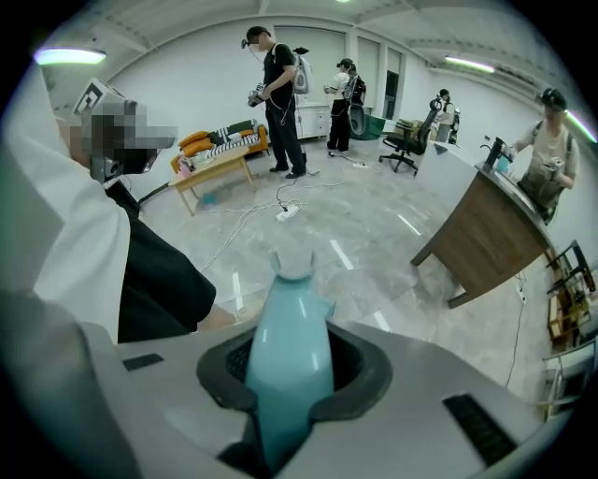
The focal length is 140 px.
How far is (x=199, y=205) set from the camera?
5.165ft

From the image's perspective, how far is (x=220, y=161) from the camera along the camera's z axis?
1.214m

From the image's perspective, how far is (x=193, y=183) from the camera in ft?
4.008

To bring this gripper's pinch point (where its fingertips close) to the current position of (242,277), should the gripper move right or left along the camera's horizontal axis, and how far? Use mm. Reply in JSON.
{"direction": "left", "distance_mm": 389}

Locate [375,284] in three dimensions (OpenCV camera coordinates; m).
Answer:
(0.493, 0.255, 0.824)

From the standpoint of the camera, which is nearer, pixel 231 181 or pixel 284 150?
pixel 284 150

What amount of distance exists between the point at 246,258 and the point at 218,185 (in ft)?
4.755

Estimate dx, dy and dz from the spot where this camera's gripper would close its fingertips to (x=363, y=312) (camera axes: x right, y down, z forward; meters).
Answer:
(0.391, 0.338, 0.631)

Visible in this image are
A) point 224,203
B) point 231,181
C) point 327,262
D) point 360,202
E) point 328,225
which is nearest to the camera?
point 327,262

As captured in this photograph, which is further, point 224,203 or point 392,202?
point 224,203

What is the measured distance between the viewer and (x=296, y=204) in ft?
4.426

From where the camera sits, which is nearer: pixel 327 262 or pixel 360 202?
pixel 327 262

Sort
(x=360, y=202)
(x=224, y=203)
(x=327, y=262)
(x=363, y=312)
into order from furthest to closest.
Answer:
(x=224, y=203)
(x=360, y=202)
(x=327, y=262)
(x=363, y=312)

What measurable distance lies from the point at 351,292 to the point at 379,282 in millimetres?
206

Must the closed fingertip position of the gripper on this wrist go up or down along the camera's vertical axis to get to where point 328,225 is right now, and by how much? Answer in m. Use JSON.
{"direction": "up", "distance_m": 0.211}

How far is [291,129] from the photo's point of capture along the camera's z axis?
123.3 centimetres

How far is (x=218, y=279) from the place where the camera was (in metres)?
0.958

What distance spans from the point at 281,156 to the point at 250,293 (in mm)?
1640

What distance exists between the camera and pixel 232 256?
1.065 metres

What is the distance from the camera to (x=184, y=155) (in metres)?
1.795

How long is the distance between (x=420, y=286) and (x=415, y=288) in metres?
0.052

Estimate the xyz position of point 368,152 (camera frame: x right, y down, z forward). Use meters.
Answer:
(1.234, -1.615, 2.074)

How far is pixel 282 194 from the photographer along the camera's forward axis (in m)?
1.477

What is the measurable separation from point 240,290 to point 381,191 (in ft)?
5.485

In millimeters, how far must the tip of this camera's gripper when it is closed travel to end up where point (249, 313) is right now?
840

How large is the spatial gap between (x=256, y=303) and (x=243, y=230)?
66.7 centimetres

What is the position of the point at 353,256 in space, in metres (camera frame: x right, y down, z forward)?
(0.392, 0.084, 0.960)
